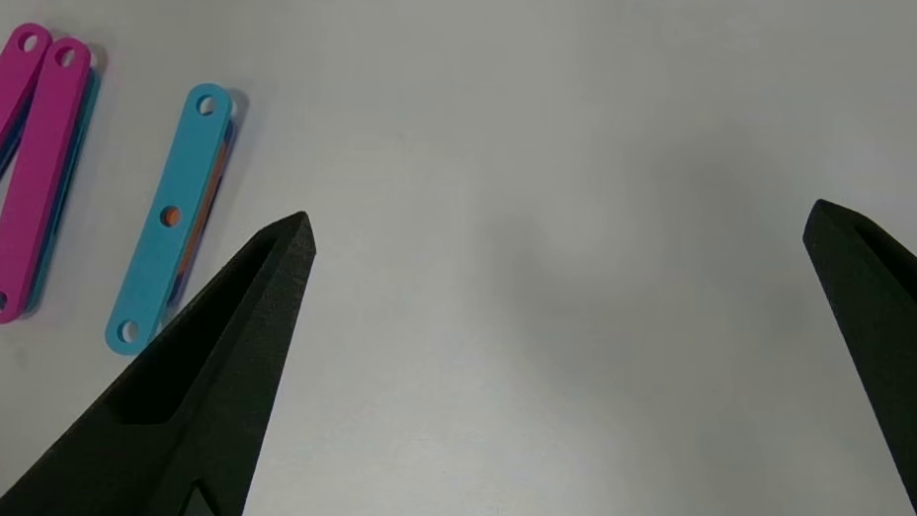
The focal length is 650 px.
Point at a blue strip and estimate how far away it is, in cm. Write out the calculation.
Position in the image: (147, 286)
Opposite edges: (125, 354), (219, 87)
Size in the image = √((219 - 125)² + (354 - 87)²) = 283 px
True size ≈ 11.7 cm
Distance = focal length · true size / size in the image = 650 · 11.7 / 283 = 26.9 cm
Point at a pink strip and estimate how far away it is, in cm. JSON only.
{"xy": [64, 73], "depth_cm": 28.4}
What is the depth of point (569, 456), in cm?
24.7
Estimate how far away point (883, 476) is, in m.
0.236
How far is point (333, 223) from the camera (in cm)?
27.3
